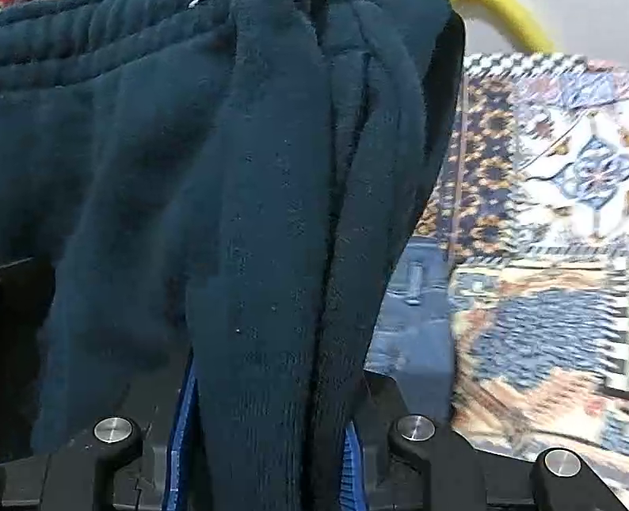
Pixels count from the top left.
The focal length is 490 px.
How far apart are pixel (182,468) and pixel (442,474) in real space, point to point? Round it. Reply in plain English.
Just about 4 cm.
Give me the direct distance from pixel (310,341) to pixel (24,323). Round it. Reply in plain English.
12 cm
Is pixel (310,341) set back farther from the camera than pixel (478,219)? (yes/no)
no
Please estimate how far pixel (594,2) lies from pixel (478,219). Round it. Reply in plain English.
My estimate is 99 cm.
